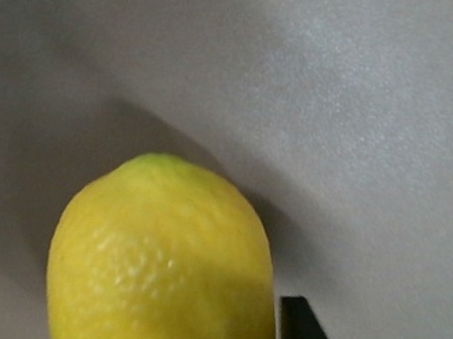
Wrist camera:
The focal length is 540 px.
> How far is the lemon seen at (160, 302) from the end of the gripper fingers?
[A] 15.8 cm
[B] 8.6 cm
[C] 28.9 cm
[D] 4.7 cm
D
